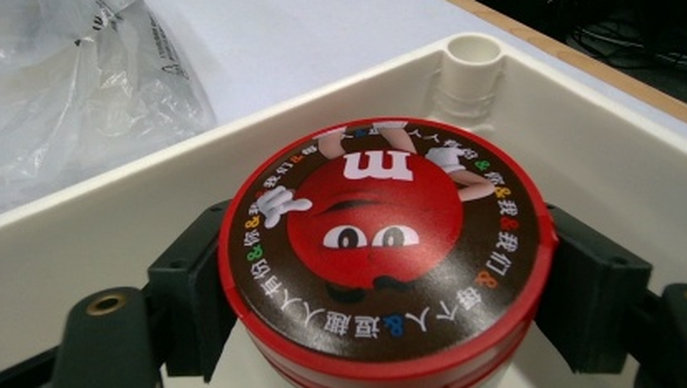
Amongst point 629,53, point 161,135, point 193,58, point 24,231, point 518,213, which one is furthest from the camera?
point 629,53

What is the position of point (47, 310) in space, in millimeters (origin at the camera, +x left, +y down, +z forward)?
(81, 32, 99)

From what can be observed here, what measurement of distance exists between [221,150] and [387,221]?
0.06m

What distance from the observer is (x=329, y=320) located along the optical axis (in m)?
0.05

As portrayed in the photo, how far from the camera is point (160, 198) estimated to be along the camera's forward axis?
3.76 inches

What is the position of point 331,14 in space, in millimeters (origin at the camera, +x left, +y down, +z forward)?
(11, -154, 306)

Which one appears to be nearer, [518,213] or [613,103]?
[518,213]

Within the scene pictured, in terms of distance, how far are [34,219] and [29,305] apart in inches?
1.15

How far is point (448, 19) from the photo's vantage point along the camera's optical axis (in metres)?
0.29

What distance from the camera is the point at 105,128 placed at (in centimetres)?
17.5

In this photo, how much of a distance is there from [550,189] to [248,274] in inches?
3.97

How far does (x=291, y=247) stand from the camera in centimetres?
6.0

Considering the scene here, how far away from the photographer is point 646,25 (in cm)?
142.2

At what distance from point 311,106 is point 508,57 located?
0.06 metres

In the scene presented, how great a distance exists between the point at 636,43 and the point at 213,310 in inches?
76.20

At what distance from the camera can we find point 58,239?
8.8cm

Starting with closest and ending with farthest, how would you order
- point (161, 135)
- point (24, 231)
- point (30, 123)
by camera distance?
1. point (24, 231)
2. point (30, 123)
3. point (161, 135)

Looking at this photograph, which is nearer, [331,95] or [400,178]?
[400,178]

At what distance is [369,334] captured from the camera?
5.0cm

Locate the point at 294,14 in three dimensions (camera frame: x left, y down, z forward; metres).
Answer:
(0.042, -0.155, 0.309)

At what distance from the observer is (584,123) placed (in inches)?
3.89

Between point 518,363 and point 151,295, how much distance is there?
12.5cm

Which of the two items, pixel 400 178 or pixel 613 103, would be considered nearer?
pixel 400 178
